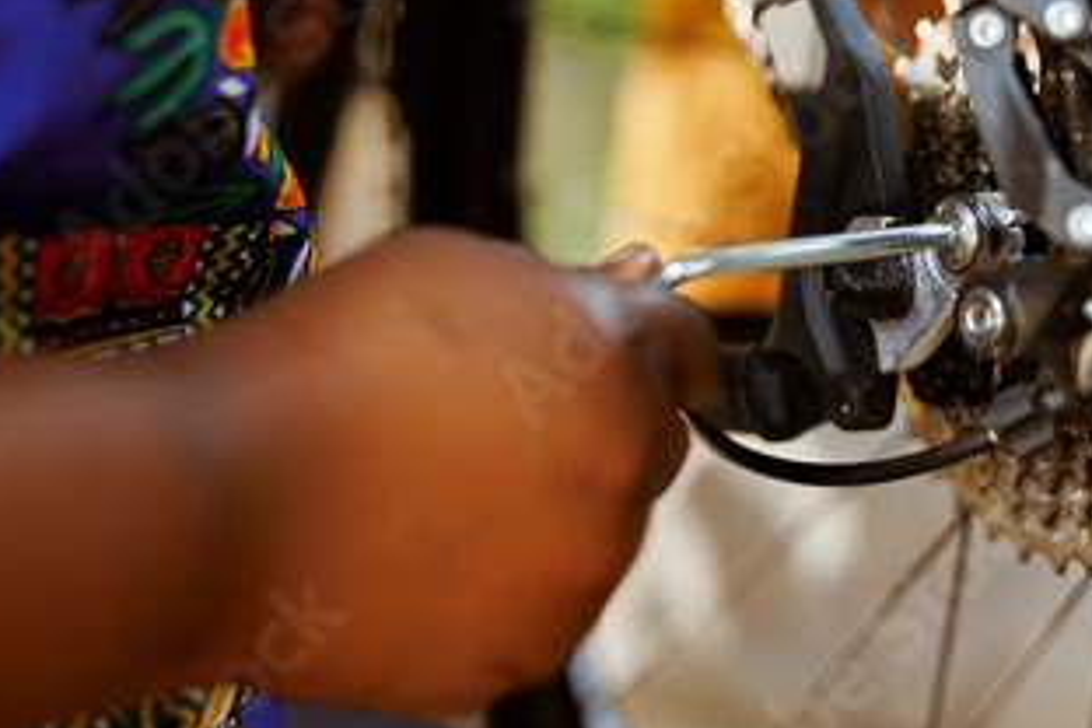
**How wide should I open the fingers to get around the metal wrench?**
6 mm.

**what is distance of the metal wrench to the camera
[1] 2703 mm
[2] 618 mm
[3] 295 mm
[4] 1292 mm**
[2] 618 mm

